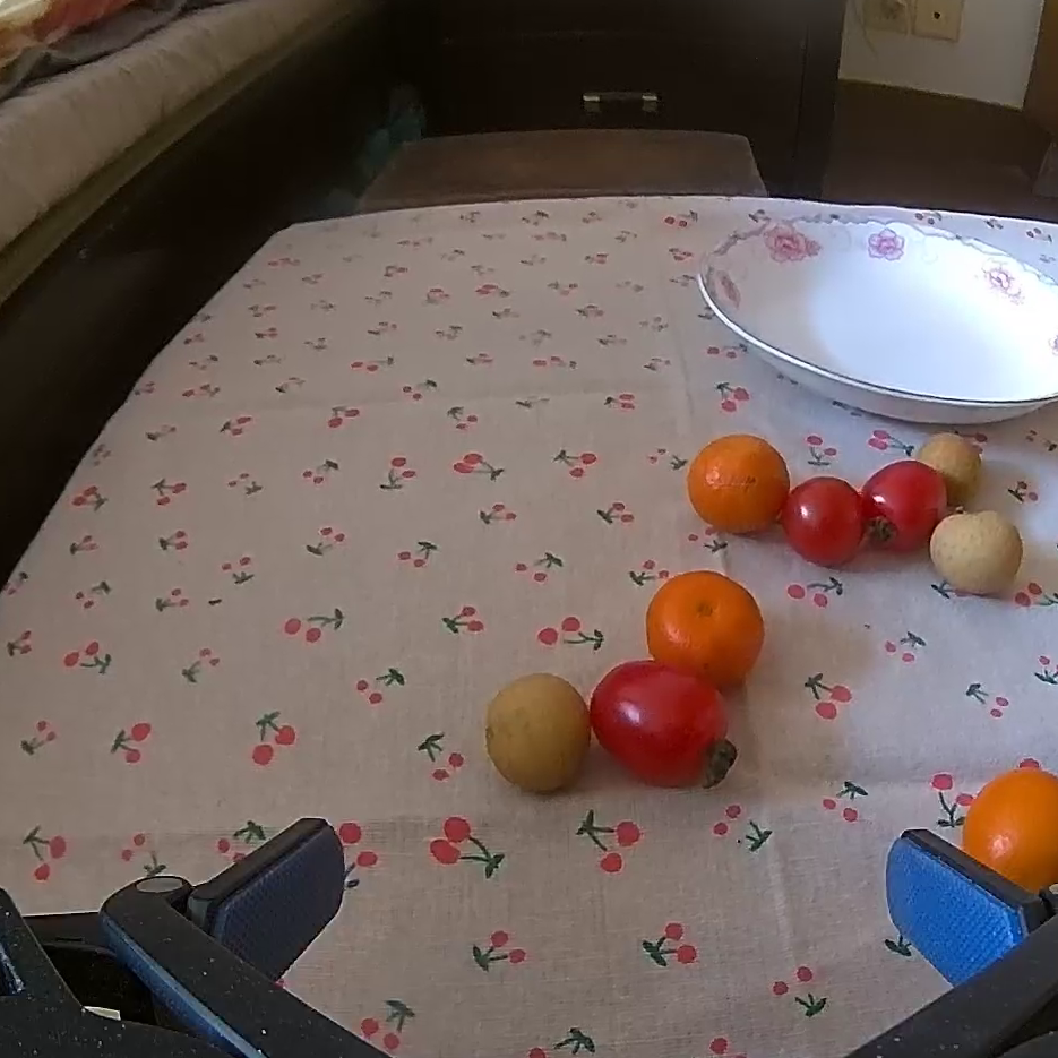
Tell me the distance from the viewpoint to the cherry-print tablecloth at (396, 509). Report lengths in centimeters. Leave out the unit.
29.7
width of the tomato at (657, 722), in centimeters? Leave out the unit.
3.4
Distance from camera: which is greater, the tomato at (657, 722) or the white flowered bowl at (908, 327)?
white flowered bowl
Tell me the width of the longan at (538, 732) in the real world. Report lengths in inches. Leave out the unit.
1.1
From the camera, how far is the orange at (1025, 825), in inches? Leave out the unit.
7.4
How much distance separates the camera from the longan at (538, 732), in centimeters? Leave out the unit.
21.3
